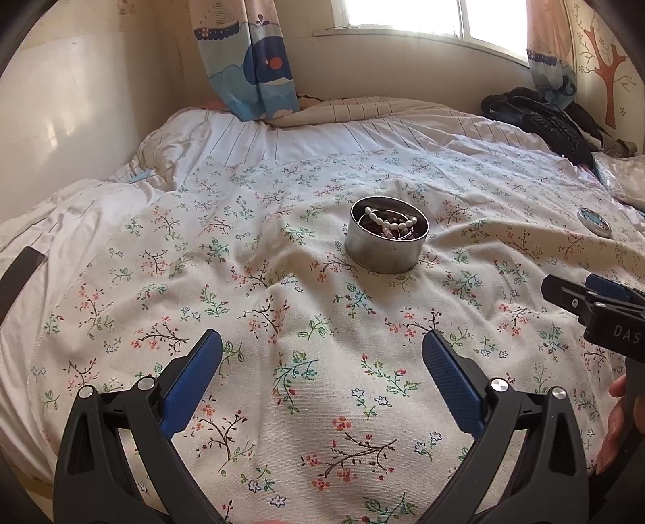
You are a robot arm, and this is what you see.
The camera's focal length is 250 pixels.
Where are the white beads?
Inside the round metal tin
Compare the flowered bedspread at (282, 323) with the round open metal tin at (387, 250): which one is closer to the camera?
It's the flowered bedspread.
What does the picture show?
An open gripper faces a bed with a floral cover, on which sits a round metal tin with a string of white beads inside, with curtains and a window behind.
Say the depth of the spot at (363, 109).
801 millimetres or so.
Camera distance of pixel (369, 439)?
Around 126 millimetres.
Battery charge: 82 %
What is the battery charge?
The battery charge is 82 %.
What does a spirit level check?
It checks whether a surface is level or upright.
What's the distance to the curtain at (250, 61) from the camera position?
That's 678 millimetres.
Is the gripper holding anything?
No, its jaws are open and empty.
